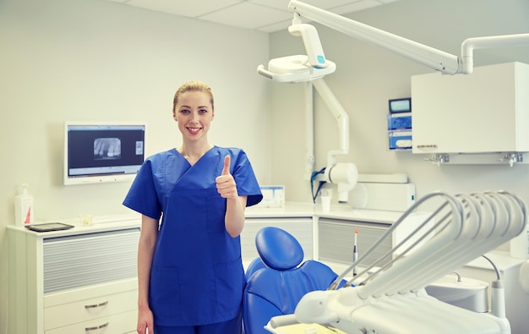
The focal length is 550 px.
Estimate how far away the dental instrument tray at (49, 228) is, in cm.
291.4
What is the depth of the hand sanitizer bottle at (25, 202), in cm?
307.0
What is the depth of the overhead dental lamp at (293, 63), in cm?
181.4
